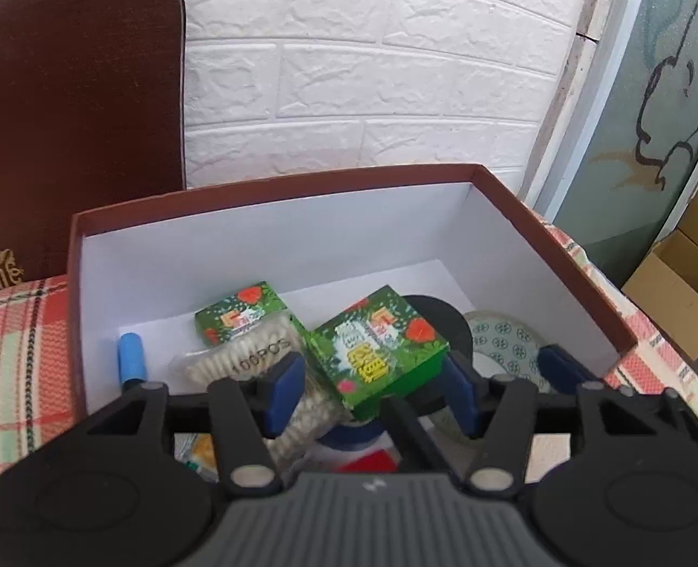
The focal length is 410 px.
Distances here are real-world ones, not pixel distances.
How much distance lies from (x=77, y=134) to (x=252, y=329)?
19.7 cm

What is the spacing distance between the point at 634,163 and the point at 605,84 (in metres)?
0.342

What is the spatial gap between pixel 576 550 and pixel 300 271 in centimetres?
27.1

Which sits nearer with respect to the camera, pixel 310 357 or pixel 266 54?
pixel 310 357

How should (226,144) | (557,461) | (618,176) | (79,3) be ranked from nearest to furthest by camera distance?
1. (79,3)
2. (557,461)
3. (226,144)
4. (618,176)

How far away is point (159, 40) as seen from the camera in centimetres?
22.3

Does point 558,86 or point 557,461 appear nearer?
point 557,461

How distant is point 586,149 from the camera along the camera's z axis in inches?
21.74

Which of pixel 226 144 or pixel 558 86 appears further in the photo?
pixel 558 86

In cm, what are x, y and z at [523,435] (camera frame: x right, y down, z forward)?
(3.4, 3.1, 7.2)

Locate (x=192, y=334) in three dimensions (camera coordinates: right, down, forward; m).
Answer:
(-0.110, 0.036, 0.270)

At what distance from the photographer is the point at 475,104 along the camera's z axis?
0.424 m

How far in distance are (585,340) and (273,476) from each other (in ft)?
0.766

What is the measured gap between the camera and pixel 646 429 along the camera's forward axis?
0.218 ft

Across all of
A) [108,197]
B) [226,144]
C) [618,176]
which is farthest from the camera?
[618,176]

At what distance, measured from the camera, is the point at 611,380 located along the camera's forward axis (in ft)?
0.975

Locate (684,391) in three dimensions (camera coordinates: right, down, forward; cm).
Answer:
(32.9, 11.3, 28.7)

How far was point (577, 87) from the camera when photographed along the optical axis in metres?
0.451

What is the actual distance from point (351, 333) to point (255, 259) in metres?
0.090

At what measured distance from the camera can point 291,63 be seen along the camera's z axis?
30.4 cm

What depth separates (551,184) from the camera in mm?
559

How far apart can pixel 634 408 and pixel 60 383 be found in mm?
306

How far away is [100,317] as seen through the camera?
0.658 ft
